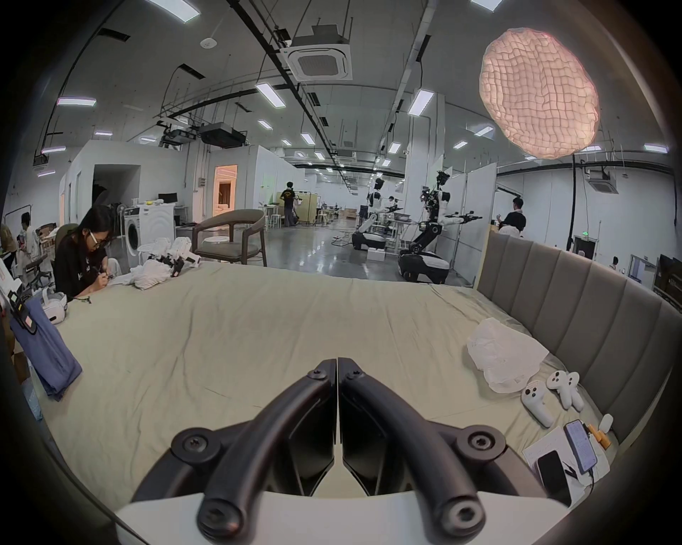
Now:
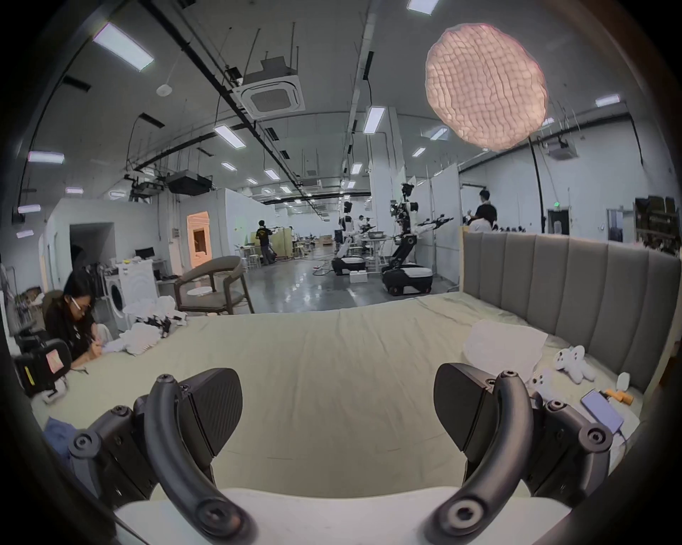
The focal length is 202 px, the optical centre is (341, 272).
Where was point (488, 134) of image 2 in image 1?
[534, 140]
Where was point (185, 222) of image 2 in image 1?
[213, 173]
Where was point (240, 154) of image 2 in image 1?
[278, 113]
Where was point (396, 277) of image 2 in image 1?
[412, 263]
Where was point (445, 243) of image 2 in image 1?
[468, 241]
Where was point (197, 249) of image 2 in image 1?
[221, 201]
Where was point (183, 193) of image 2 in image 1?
[215, 145]
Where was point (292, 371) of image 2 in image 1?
[296, 325]
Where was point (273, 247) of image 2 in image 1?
[296, 211]
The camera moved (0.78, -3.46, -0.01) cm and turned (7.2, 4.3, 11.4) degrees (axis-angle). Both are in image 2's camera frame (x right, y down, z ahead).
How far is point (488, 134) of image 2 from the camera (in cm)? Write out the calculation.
Match in image 1: (534, 140)
Lens distortion: too large to triangulate
Depth by eye ≈ 80.7 cm
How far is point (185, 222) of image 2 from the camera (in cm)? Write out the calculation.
Match in image 1: (213, 173)
Lens distortion: too large to triangulate
Depth by eye ≈ 590.0 cm
